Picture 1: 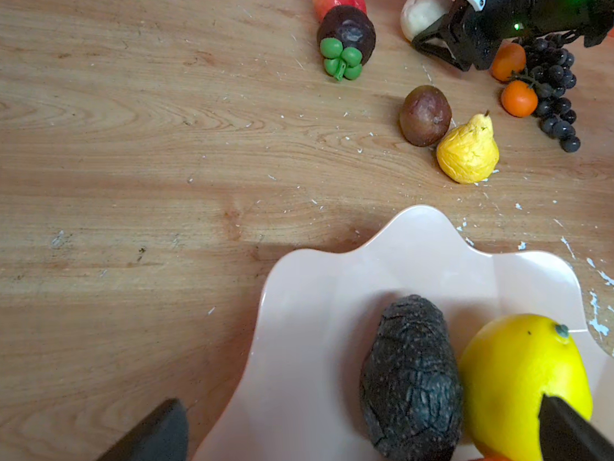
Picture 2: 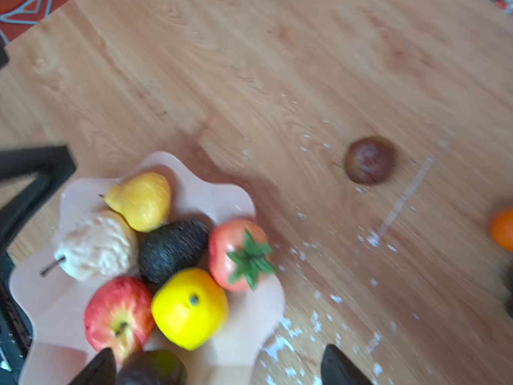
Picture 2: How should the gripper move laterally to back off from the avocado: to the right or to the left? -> right
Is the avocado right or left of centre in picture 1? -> right
